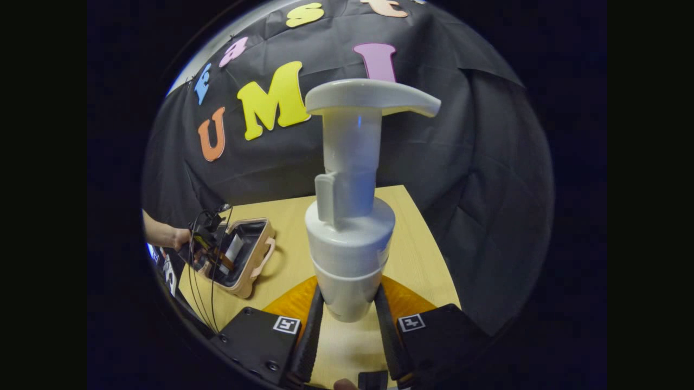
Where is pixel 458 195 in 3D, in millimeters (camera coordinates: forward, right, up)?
(874, 662, 106)

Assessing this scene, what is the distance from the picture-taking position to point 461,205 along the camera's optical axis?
35.53 inches

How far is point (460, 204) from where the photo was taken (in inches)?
36.04

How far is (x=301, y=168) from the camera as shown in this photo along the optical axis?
0.79 m

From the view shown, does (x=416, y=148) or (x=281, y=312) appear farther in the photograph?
(x=416, y=148)

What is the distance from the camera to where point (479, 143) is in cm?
64.6

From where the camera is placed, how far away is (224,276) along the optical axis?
1.529ft

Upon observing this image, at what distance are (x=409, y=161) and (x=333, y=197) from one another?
0.80 meters

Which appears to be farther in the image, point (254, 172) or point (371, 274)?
point (254, 172)

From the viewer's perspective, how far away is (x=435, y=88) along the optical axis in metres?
0.52

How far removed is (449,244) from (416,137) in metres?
0.82

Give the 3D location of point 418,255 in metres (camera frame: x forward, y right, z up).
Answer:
(0.464, 0.214, -0.144)

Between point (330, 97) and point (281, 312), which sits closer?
point (330, 97)

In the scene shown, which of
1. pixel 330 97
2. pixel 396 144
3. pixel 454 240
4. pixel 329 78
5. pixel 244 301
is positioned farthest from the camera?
pixel 454 240

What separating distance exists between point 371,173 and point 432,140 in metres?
0.81

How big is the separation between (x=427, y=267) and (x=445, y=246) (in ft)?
2.73

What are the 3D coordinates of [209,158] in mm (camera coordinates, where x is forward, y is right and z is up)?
(753, -763, 341)

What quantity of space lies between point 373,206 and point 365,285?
0.05 metres

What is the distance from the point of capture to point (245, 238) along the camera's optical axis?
0.63m

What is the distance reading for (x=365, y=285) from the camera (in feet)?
0.31

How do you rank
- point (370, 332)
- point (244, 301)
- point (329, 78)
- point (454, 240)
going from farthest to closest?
point (454, 240) > point (329, 78) > point (244, 301) > point (370, 332)

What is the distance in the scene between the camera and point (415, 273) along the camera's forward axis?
413 millimetres

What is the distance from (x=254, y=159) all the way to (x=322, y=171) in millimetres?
351
